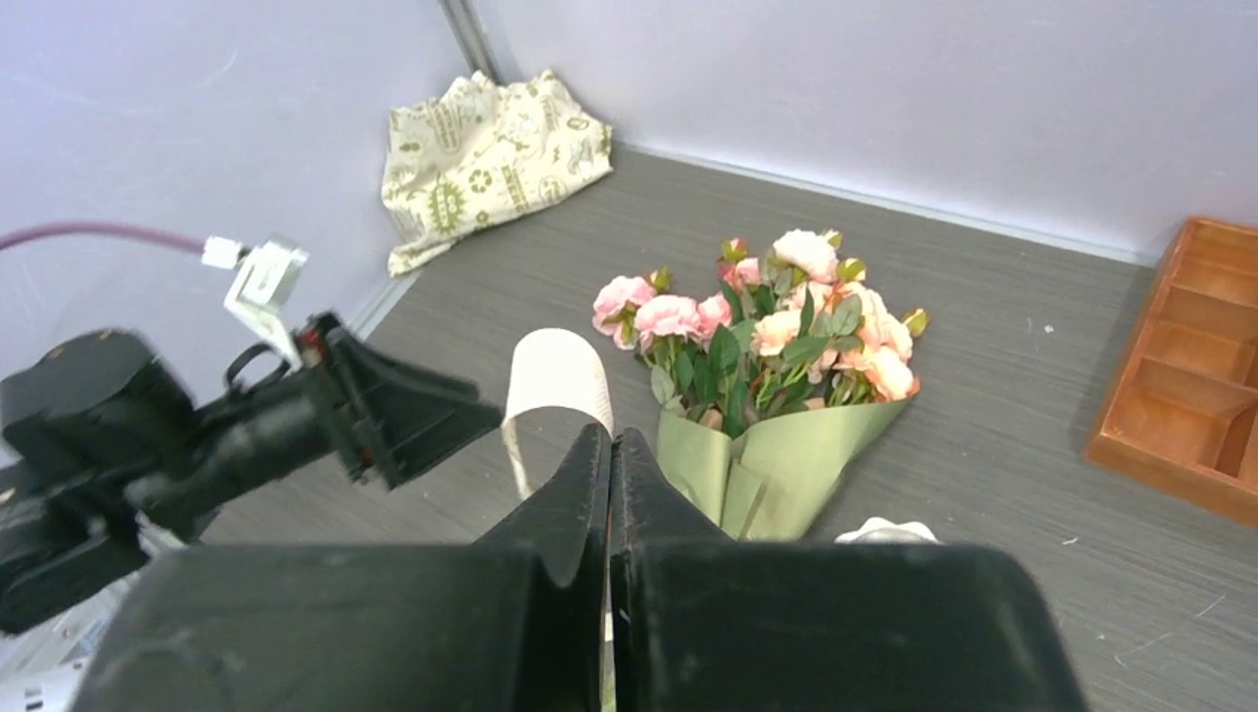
Input: How should the cream patterned cloth at pixel (500, 149) be displaced, using the camera's left/right, up/down and forward/back directions, so that it sits where the paper at pixel (557, 364) is? Report lengths in mm. Count right and down and forward as positive. Answer in JSON.
Output: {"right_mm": 141, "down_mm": 280, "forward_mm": -674}
Input: Does the cream patterned cloth at pixel (500, 149) have a width above 400 mm? Answer in JSON.
Output: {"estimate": false}
